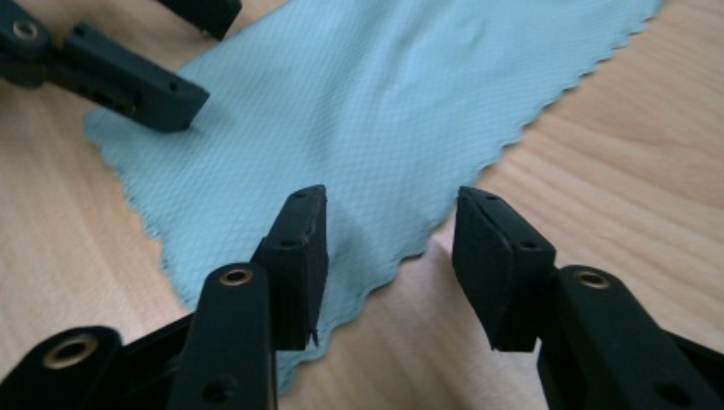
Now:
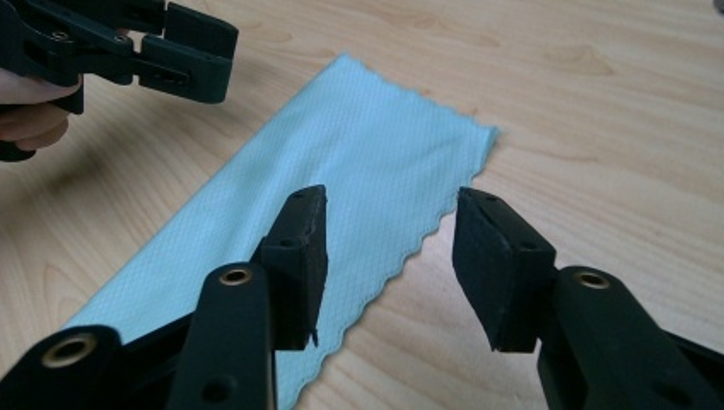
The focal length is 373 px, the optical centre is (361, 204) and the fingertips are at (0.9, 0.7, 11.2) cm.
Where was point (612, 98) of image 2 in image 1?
out of view
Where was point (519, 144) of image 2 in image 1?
[692, 3]
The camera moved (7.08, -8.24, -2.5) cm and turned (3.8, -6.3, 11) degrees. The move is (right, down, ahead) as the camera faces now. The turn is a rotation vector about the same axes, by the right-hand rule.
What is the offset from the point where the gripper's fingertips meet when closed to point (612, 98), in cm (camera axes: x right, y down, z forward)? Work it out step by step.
Match in image 1: out of view, so can't triangulate
Depth by eye ≈ 19.5 cm
Right of the camera ≈ 13.3 cm
Down from the camera ≈ -5.6 cm
Offset = (right, down, depth) − fingertips = (13.3, -5.6, 19.5) − (0.9, 0.7, 11.2) = (12.4, -6.3, 8.3) cm
Between the fingers? no
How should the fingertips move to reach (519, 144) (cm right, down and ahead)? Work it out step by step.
Match in image 1: (692, 3)
Lens distortion: small
With the camera's turn undone = (692, 3) rotated by (-3.8, 6.3, -11) degrees = (710, -51)
Disparity in y = -51 − 144 = -195 px
Pixels from centre = -51 − 204 = -255 px
Depth = (focal length × move down − pixels from centre × move ahead) / disparity = (373 × (-8.24) − (-255) × (-2.5)) / (-195) = (-3073.52 − 637.5) / (-195) = -3711.02 / (-195) = 19.0 cm
Right of the camera = (x − centre x) × depth / focal length = (519 − 361) × 19.0 / 373 = 8.0 cm
Down from the camera = (y − centre y) × depth / focal length = (144 − 204) × 19.0 / 373 = -3.1 cm
Offset = (right, down, depth) − fingertips = (8.0, -3.1, 19.0) − (0.9, 0.7, 11.2) = (7.1, -3.8, 7.8) cm
Between the fingers? no
